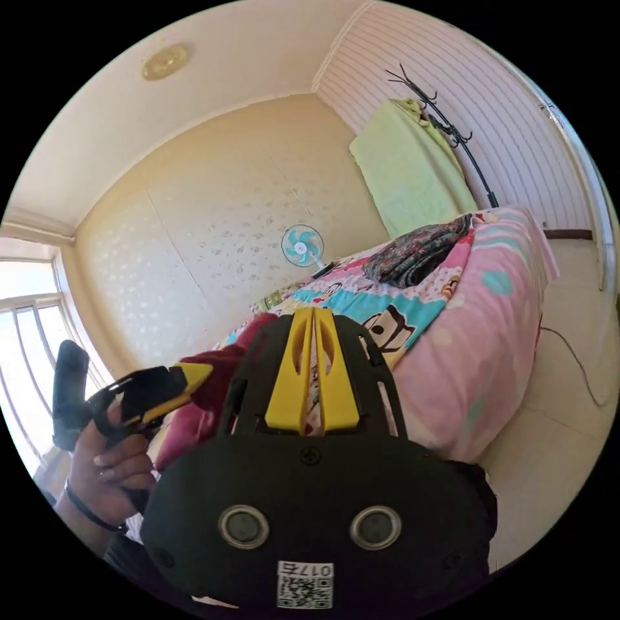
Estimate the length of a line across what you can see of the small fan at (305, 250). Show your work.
Actual size ≈ 36.5 cm
Endpoints: (288, 260), (323, 242)
Apparent size = √((323 − 288)² + (260 − 242)²) = 39 px
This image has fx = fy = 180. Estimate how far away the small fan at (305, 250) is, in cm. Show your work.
Distance = focal length × actual size / apparent size = 180 × 36.5 / 39 = 168.5 cm
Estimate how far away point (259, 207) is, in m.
1.68
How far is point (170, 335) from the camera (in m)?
1.61
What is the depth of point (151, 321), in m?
1.53
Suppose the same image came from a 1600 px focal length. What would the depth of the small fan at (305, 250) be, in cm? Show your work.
Distance = focal length × actual size / apparent size = 1600 × 36.5 / 39 = 1497.4 cm
